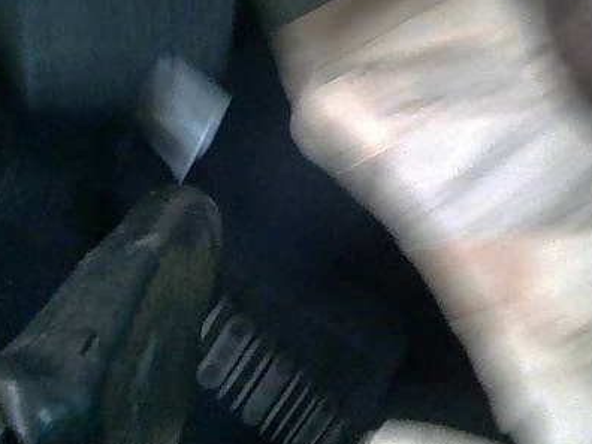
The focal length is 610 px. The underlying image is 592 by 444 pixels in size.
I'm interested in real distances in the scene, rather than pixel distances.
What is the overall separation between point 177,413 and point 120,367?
0.058ft

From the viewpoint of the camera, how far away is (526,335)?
0.813 m

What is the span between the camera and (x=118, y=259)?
7.4cm

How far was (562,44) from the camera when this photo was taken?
31.66 inches

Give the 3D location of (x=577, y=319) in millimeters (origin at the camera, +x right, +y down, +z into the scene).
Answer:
(378, 131, 797)

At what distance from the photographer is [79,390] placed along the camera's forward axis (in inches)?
2.51

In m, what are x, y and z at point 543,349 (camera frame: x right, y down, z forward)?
(0.328, 0.169, 0.797)

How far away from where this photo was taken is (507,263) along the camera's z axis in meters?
0.865

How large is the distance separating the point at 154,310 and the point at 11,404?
0.016m

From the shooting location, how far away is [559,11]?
0.775m

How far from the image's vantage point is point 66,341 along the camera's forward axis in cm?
6.6

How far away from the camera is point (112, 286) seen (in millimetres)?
71

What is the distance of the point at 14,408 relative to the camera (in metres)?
0.064

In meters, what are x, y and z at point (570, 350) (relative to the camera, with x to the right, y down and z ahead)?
(0.360, 0.169, 0.784)
